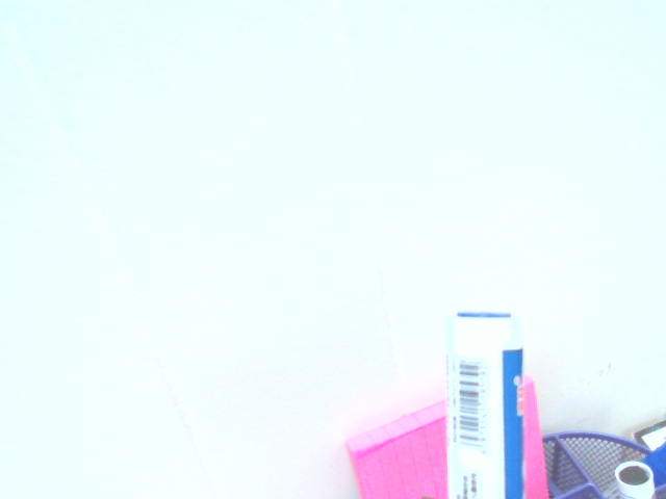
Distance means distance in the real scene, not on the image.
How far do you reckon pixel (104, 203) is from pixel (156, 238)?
0.044 meters
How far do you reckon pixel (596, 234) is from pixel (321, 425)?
0.322 meters
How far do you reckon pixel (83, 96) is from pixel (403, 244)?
0.274 meters
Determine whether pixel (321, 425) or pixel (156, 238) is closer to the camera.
pixel (156, 238)
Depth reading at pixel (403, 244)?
0.542 meters
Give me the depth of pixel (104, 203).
0.441 meters
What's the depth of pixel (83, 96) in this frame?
0.414 meters
